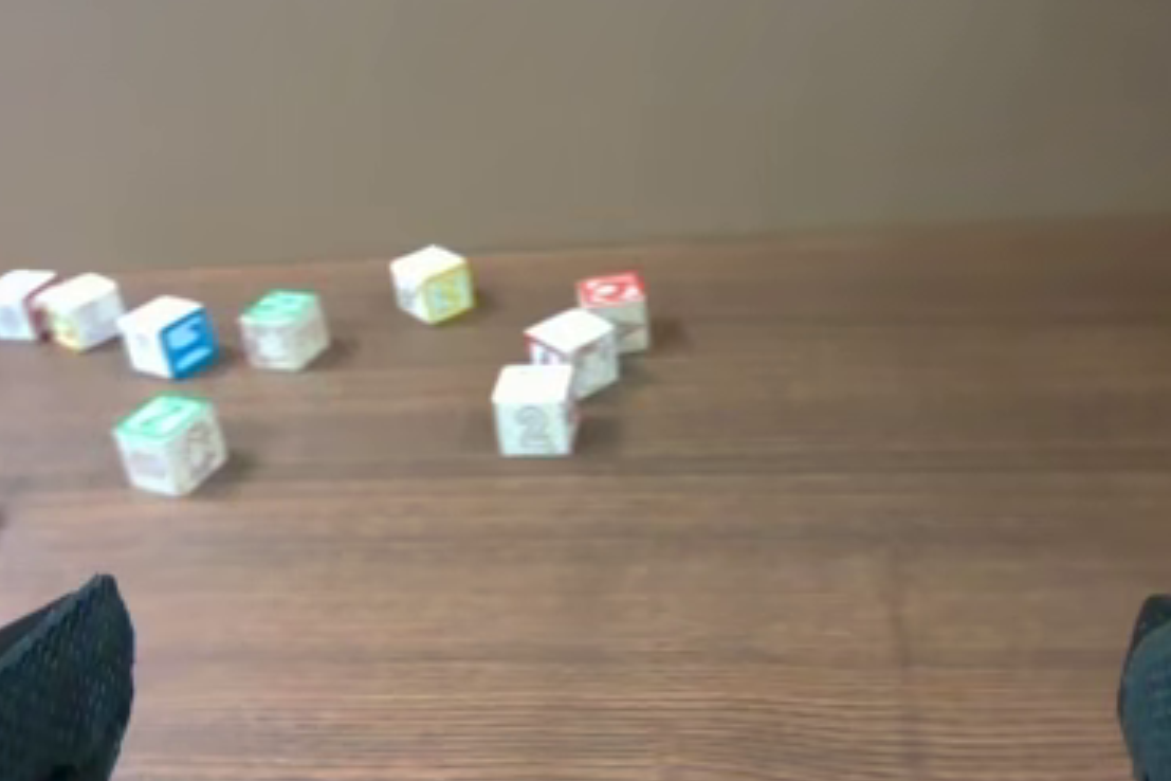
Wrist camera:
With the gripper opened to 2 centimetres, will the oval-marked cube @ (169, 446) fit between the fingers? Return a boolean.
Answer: False
